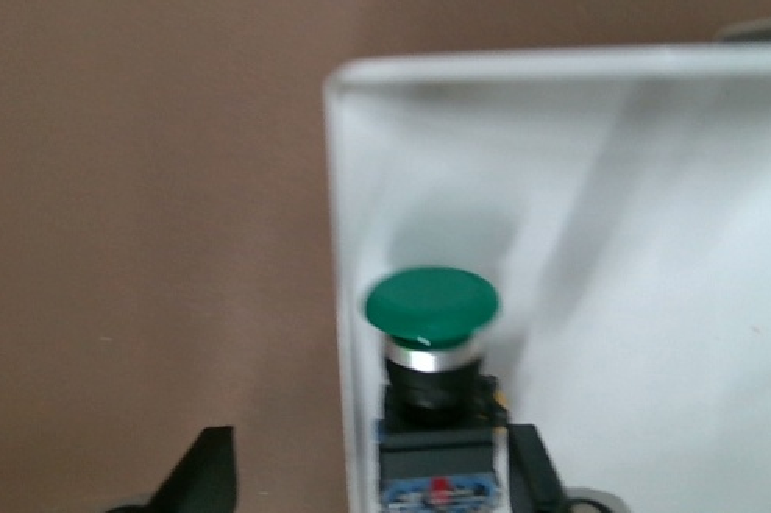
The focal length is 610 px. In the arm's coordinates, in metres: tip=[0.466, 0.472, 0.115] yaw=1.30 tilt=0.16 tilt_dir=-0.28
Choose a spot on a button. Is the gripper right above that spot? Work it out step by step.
Button: at (433, 389)
Spot straight below the gripper: (369, 446)
Error right in the picture ≈ 0.017 m
Error up in the picture ≈ 0.016 m
Picture right, in the arm's axes = (cos(yaw), sin(yaw)) = (cos(1.30), sin(1.30)) = (0.267, 0.964)
Picture up, in the arm's axes = (-sin(yaw), cos(yaw)) = (-0.964, 0.267)
Move = error right · picture right + error up · picture up = 0.017 · (0.267, 0.964) + 0.016 · (-0.964, 0.267) = (-0.011, 0.021) m
New position = tip + move = (0.466, 0.472) + (-0.011, 0.021) = (0.455, 0.493) m
Distance to move = √((-0.011)² + 0.021²) = 0.024 m
Lined up (within 0.02 m)? 0.024 ≥ 0.02, so no
